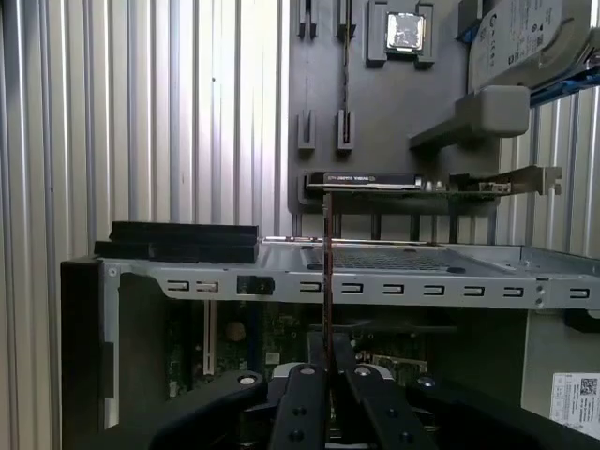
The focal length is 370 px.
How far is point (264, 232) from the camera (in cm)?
36.2
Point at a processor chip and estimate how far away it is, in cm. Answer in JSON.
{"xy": [405, 33], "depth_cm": 33.5}
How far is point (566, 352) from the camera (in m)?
0.218
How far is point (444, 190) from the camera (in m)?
0.284
